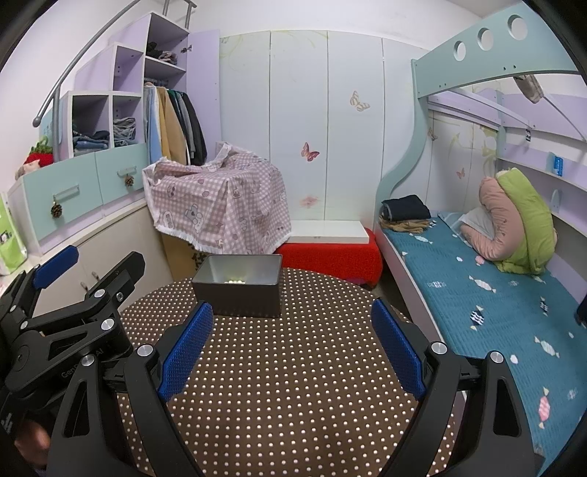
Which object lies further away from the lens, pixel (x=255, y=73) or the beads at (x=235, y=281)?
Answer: Pixel (x=255, y=73) is deeper.
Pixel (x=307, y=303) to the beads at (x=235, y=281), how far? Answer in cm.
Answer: Roughly 13.3 cm in a straight line.
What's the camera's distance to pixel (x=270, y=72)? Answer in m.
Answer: Roughly 1.252 m from the viewpoint.
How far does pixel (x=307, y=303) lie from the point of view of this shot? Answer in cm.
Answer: It's 39.1 cm away.
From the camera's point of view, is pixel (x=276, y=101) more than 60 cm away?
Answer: Yes.
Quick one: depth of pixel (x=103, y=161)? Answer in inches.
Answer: I'd say 27.4 in.
